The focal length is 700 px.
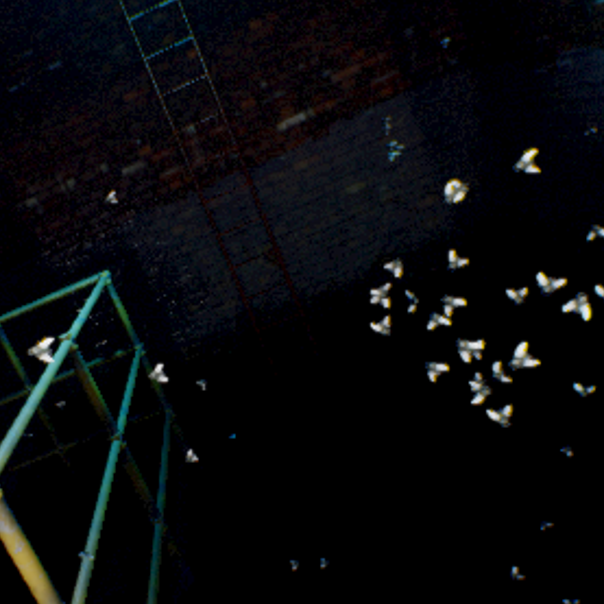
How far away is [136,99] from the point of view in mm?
5995

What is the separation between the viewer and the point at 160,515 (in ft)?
10.2

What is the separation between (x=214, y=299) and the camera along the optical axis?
6535mm

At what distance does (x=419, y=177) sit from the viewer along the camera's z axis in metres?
6.54

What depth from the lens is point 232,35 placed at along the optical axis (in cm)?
601

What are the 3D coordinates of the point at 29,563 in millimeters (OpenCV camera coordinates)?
(-726, 694, 1714)

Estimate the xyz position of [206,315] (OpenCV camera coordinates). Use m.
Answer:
(-0.96, 0.13, 6.56)

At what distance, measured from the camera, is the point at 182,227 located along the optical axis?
632cm

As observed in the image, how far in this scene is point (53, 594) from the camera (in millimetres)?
1757

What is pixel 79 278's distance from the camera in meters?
6.27

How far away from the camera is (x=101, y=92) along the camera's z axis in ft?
19.5

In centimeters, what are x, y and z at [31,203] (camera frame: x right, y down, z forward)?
(-247, -88, 603)

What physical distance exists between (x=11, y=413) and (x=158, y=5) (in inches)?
142
